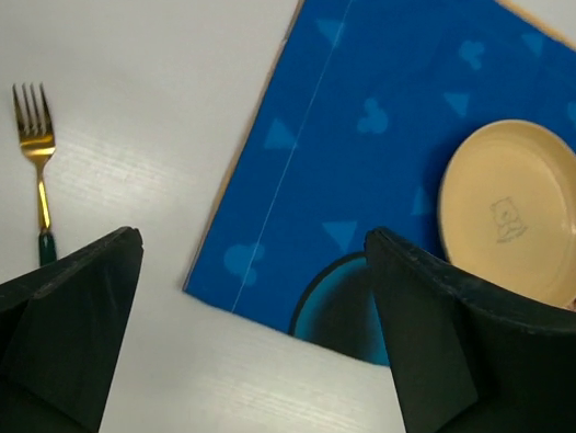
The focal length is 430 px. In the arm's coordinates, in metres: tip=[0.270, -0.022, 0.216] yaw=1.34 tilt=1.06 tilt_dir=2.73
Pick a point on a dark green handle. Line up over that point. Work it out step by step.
Dark green handle: at (47, 248)
Spot straight below the gripper: (183, 239)
Gap right in the picture ~ -0.097 m
Gap up in the picture ~ -0.007 m
Picture right, in the arm's axes = (cos(yaw), sin(yaw)) = (cos(1.34), sin(1.34)) = (0.229, 0.973)
Picture up, in the arm's axes = (-sin(yaw), cos(yaw)) = (-0.973, 0.229)
Move = gap right * picture right + gap up * picture up = -0.097 * (0.229, 0.973) + (-0.007) * (-0.973, 0.229) = (-0.015, -0.096) m
Goal = tip + move = (0.270, -0.022) + (-0.015, -0.096) = (0.255, -0.118) m
Length of the move = sqrt((-0.015)**2 + (-0.096)**2) = 0.097 m
Lined up to begin with (within 0.02 m)? 0.097 >= 0.02, so no
